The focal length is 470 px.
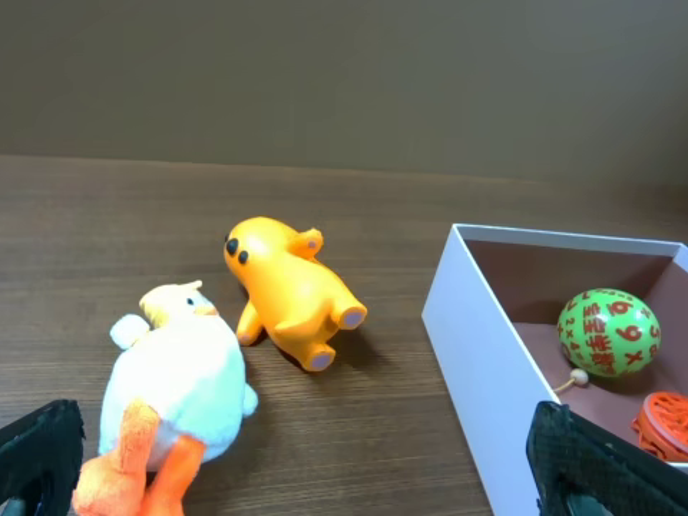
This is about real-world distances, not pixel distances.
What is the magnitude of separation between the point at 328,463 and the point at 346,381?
0.07 metres

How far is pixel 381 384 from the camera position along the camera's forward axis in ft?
1.09

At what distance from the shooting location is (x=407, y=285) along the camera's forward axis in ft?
1.43

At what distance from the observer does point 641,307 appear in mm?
343

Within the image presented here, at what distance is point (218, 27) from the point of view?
50.4 centimetres

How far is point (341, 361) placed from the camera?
343mm

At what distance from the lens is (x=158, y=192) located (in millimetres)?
509

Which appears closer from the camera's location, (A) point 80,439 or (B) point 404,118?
(A) point 80,439

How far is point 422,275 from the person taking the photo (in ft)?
1.50

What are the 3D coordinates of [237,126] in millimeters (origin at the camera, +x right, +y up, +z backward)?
(-134, 164, -573)

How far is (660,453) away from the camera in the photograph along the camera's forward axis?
0.29 meters

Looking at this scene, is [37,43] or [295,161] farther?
[295,161]

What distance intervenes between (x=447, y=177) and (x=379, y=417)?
444mm

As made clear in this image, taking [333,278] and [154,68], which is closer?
[333,278]

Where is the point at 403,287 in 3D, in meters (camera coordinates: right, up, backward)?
(0.054, -0.027, -0.435)

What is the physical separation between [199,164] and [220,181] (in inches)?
2.20

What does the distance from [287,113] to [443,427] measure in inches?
16.51

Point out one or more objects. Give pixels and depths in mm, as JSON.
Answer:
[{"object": "duck", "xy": [177, 386], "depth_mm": 217}]
